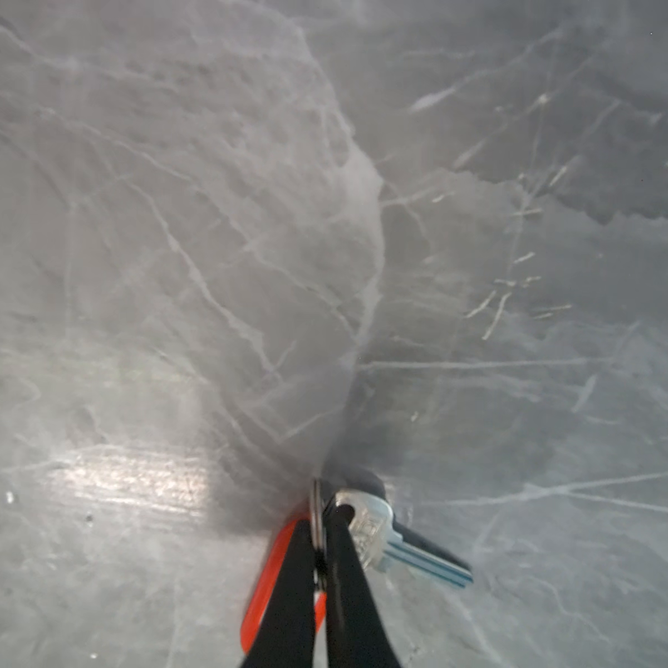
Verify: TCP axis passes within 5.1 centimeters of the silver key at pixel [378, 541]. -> yep
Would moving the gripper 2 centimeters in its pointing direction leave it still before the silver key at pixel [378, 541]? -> nope
